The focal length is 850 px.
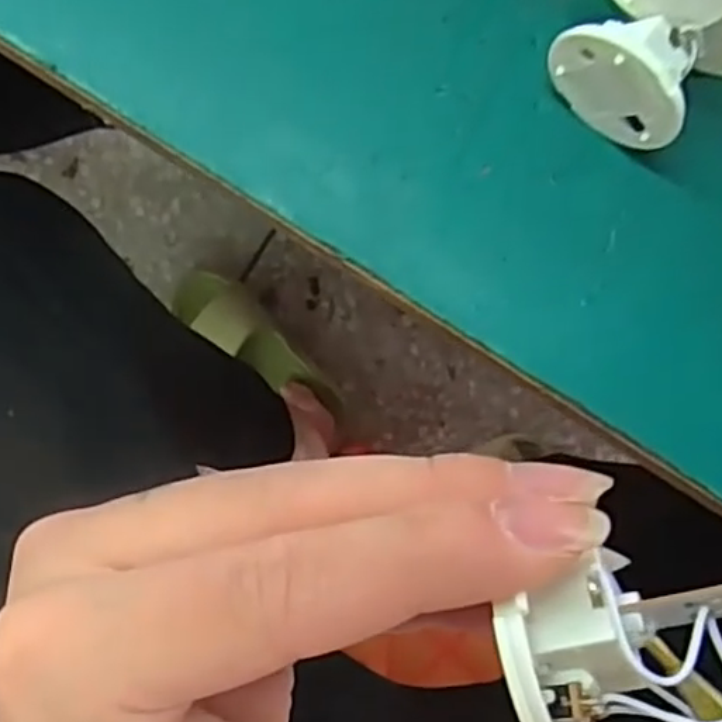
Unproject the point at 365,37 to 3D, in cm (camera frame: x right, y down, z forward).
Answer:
(-0.2, -9.1, 27.6)

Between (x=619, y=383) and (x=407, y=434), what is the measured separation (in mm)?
753

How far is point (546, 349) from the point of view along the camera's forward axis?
10.44 inches

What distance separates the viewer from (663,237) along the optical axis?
0.881ft

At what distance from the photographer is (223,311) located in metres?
0.982

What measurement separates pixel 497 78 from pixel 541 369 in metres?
0.084

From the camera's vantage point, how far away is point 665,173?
269 mm

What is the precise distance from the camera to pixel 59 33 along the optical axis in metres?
0.280

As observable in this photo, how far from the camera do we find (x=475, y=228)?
0.885ft

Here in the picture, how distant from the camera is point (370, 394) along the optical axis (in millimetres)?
1010

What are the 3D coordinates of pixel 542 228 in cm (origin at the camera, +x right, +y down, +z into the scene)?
(5.0, -3.5, 26.8)

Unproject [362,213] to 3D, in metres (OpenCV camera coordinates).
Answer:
(-0.002, -0.041, 0.270)

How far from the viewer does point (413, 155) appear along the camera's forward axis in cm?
27.3

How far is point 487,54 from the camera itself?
0.274 m
